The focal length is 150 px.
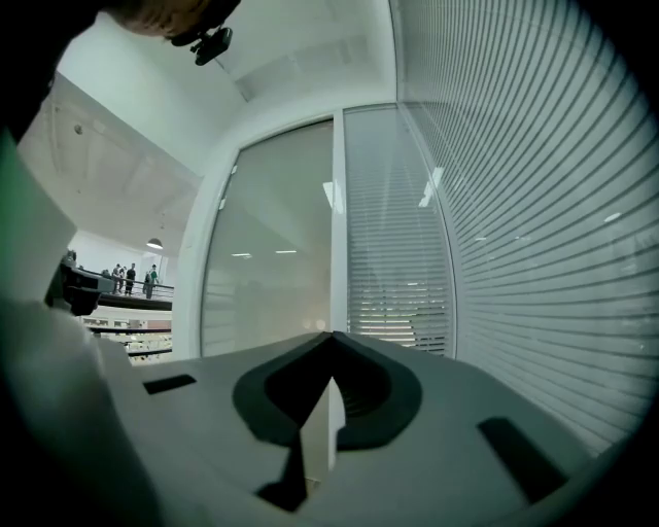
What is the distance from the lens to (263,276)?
701 millimetres

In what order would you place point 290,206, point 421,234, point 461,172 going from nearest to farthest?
point 461,172 < point 421,234 < point 290,206

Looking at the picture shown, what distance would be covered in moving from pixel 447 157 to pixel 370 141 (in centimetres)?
42.5

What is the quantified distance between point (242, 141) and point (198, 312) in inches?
53.32

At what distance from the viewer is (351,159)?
69.2cm

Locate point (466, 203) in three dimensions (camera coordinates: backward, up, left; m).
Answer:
(-0.373, 0.178, -0.422)

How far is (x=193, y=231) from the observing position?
0.89 meters

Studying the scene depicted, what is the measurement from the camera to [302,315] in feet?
2.01

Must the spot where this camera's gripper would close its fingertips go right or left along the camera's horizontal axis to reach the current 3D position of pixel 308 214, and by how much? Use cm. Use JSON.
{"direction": "left", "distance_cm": 9.5}

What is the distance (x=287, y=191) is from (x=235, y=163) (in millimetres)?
711

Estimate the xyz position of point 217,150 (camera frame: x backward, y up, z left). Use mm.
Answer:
(-1125, 1071, 1089)

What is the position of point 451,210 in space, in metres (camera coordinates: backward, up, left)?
(-0.464, 0.183, -0.438)

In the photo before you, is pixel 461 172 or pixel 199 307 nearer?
pixel 461 172

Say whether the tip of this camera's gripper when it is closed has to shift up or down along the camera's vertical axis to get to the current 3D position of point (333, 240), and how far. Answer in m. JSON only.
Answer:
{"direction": "up", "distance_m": 0.136}

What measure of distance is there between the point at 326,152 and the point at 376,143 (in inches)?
10.84

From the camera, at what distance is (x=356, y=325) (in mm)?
531

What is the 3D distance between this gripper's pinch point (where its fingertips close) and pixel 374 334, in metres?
0.48

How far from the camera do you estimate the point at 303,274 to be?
65.0 centimetres

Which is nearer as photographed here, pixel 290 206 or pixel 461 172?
pixel 461 172

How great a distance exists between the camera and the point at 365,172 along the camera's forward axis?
0.66m

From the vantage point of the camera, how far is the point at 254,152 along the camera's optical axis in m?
0.97

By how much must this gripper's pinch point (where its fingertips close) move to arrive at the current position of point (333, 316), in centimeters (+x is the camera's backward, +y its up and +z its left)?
(-44.8, -15.2, -1.8)

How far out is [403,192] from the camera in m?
0.59

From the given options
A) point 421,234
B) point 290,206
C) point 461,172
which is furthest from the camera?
point 290,206

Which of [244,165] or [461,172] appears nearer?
[461,172]

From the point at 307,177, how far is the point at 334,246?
439mm

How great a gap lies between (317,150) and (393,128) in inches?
17.88
